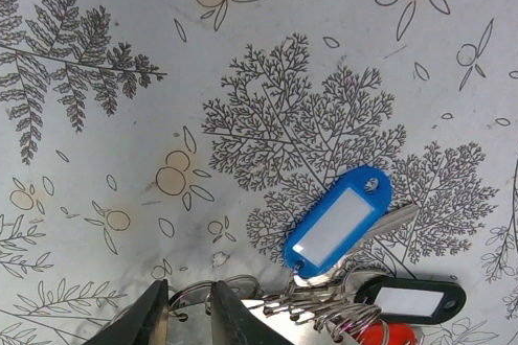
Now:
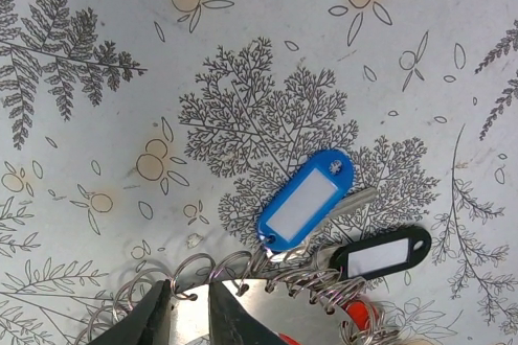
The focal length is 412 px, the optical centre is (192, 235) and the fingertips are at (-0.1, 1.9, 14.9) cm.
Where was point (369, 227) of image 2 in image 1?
[416, 242]
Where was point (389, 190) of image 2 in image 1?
[440, 202]
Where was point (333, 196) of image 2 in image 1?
[368, 216]
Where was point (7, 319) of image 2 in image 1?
[21, 341]
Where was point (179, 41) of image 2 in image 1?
[203, 40]
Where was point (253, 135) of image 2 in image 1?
[286, 144]
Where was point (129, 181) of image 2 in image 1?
[148, 196]
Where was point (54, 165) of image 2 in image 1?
[66, 181]
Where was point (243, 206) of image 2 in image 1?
[274, 222]
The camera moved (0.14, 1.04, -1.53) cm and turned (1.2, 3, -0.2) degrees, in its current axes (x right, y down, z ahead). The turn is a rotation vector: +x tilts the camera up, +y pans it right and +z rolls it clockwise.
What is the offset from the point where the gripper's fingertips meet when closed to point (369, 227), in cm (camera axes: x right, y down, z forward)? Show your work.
Same point in image 1: (416, 242)
Lens distortion: small
Without the rotation = (416, 242) rotated by (-1.2, -3, 0.2) degrees = (389, 251)
Parallax in y = 251 − 227 = 24 px
Pixels from centre = 251 − 235 = 16 px
Depth = (focal length × move down − pixels from centre × move ahead) ÷ parallax = (412 × 1.04 − 16 × (-1.53)) ÷ 24 = (428.48 − (-24.48)) ÷ 24 = 452.96 ÷ 24 = 18.9 cm
Right of the camera = (x − centre x) × depth ÷ focal length = (369 − 192) × 18.9 ÷ 412 = 8.1 cm
Down from the camera = (y − centre y) × depth ÷ focal length = (227 − 235) × 18.9 ÷ 412 = -0.4 cm
Offset = (right, down, depth) − fingertips = (8.1, -0.4, 18.9) − (-0.1, 1.9, 14.9) = (8.2, -2.3, 4.0) cm
Between the fingers? no
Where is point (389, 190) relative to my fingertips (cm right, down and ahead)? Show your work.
Same point in image 1: (440, 202)
Lens distortion: small
Without the rotation = (440, 202) rotated by (-1.2, -3, 0.2) degrees = (411, 212)
Parallax in x = 411 − 389 = 22 px
Pixels from centre = 411 − 192 = 219 px
Depth = (focal length × move right − pixels from centre × move ahead) ÷ parallax = (412 × 0.14 − 219 × (-1.53)) ÷ 22 = (57.68 − (-335.07)) ÷ 22 = 392.75 ÷ 22 = 17.9 cm
Right of the camera = (x − centre x) × depth ÷ focal length = (389 − 192) × 17.9 ÷ 412 = 8.6 cm
Down from the camera = (y − centre y) × depth ÷ focal length = (190 − 235) × 17.9 ÷ 412 = -2.0 cm
Offset = (right, down, depth) − fingertips = (8.6, -2.0, 17.9) − (-0.1, 1.9, 14.9) = (8.7, -3.9, 3.0) cm
Between the fingers? no
